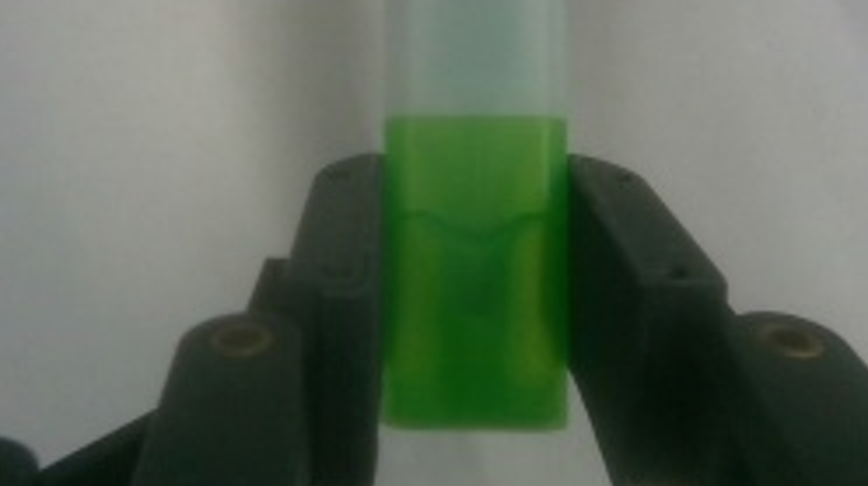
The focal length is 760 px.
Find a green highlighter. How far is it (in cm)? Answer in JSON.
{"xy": [477, 96], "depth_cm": 8.4}
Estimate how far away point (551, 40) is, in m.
0.09
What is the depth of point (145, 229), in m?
0.14
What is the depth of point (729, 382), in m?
0.06
